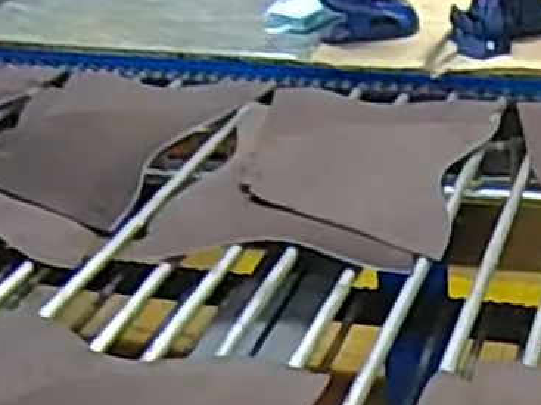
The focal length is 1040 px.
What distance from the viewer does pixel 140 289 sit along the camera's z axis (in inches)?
36.10

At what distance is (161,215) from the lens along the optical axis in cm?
100.9

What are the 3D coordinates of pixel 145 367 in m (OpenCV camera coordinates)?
(-0.095, 0.128, 0.831)

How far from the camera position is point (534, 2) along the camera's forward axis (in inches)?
48.62

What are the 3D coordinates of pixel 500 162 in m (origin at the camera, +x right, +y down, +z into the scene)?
(0.226, -0.039, 1.008)

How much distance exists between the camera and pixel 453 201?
957 millimetres

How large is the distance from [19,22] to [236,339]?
0.779m

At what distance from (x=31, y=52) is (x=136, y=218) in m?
0.480

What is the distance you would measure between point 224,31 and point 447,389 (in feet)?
2.601

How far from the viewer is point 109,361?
829 millimetres

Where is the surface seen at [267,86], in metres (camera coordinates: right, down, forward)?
(-0.002, -0.137, 1.249)

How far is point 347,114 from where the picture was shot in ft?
3.805

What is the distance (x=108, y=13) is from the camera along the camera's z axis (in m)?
1.483

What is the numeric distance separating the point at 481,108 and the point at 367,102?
134 mm

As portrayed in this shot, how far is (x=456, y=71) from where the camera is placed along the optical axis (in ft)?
3.874

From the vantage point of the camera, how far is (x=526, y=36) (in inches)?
47.73

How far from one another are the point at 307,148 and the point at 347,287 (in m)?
0.245
